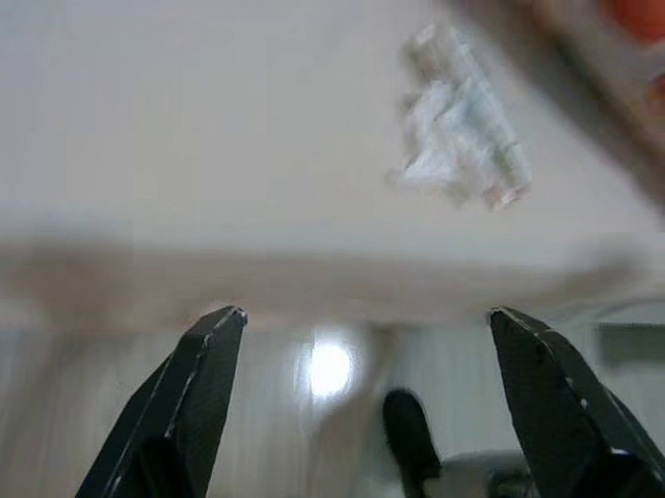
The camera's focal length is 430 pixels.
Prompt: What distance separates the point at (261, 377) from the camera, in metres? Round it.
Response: 0.65 metres

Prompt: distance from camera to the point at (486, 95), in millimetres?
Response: 310 millimetres

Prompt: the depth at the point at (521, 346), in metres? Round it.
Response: 0.09 metres

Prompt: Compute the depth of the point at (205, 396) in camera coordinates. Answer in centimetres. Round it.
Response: 8 centimetres

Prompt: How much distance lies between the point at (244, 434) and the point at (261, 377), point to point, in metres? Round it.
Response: 0.09 metres

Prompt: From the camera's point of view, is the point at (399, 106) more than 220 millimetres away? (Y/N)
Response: Y

